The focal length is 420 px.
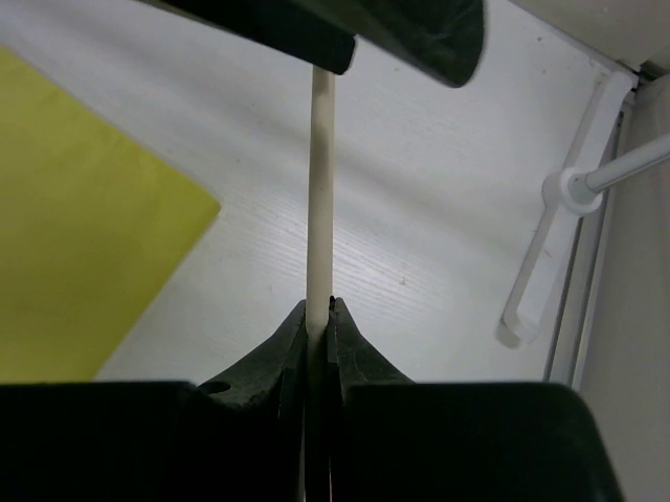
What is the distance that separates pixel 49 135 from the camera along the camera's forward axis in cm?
32.4

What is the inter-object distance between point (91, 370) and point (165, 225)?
0.400 ft

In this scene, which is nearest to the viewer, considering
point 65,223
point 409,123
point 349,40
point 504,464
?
point 504,464

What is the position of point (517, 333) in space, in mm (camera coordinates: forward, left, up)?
(408, -179, -79)

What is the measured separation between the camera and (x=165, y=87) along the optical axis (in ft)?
1.222

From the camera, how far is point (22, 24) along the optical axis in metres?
0.348

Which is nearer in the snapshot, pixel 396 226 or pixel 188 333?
pixel 188 333

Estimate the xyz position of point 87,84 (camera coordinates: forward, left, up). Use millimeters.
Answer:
(354, 216, 147)

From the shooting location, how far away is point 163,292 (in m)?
0.339

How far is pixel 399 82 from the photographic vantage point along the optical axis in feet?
1.457

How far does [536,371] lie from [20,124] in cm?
51.6

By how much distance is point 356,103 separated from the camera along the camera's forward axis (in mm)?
424

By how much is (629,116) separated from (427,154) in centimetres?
31.4

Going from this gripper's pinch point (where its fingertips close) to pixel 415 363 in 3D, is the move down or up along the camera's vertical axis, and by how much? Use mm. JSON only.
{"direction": "down", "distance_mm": 84}

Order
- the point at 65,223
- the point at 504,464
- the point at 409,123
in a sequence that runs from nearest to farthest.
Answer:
1. the point at 504,464
2. the point at 65,223
3. the point at 409,123

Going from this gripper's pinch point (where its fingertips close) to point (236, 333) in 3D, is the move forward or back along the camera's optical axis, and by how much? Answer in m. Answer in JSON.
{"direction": "forward", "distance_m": 0.200}

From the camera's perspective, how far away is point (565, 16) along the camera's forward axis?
1.725 feet

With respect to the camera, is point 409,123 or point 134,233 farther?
point 409,123

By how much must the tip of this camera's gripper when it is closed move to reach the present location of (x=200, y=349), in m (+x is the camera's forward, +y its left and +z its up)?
(0.190, 0.107, -0.059)

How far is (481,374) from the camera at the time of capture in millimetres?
405

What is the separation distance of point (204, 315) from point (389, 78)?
307mm

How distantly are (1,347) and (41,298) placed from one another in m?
0.041

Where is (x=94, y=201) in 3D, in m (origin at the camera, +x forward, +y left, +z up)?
(0.323, 0.191, 0.042)

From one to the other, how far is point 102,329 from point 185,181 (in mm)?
133

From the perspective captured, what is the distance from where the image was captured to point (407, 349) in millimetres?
389

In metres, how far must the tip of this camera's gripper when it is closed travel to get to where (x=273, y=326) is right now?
0.220

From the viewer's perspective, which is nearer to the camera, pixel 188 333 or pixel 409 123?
pixel 188 333
